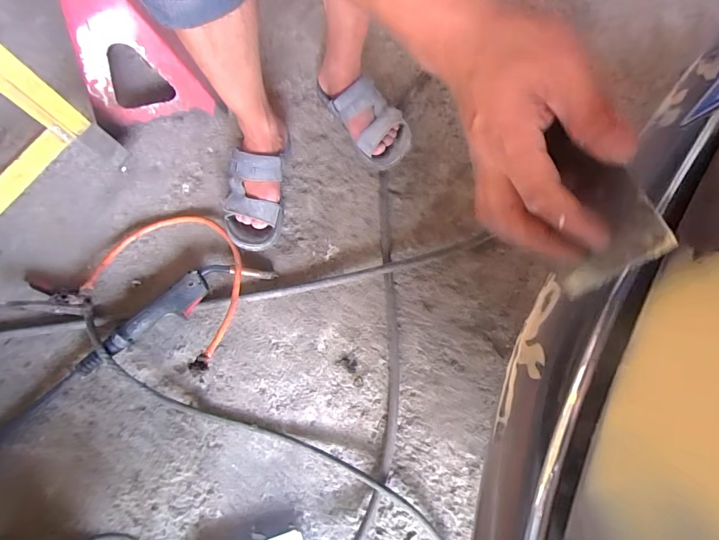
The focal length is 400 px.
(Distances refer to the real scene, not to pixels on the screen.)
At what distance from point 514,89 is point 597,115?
0.04 m

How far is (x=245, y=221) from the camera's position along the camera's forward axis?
0.70 metres

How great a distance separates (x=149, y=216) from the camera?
0.74 meters

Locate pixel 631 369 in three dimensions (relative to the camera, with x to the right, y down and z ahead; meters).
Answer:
(0.148, 0.054, 0.215)

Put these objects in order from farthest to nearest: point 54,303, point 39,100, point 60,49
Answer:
point 60,49 → point 54,303 → point 39,100

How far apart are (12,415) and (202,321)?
35.3 centimetres

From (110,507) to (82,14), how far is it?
0.78m

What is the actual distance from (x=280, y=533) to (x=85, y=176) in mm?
742

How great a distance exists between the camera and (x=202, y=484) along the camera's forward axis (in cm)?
64.0

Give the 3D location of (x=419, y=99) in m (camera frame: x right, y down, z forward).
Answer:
(0.123, -0.349, 0.808)

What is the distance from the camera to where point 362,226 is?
74.1 cm

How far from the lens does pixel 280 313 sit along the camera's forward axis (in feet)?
2.28

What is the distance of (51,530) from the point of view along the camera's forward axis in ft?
1.99

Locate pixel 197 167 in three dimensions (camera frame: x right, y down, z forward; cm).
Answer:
(-31.4, -19.9, 76.8)

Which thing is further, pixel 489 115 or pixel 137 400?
pixel 137 400

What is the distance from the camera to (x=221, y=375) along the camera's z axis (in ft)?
2.22

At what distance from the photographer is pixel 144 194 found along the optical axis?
2.483 feet

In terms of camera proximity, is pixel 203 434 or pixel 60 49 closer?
pixel 203 434

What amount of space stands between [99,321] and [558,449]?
69.0 centimetres

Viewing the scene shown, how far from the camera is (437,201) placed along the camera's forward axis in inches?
29.48

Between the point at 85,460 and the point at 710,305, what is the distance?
0.82 m

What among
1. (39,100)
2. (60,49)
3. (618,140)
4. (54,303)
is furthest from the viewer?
(60,49)

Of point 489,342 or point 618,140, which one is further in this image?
point 489,342
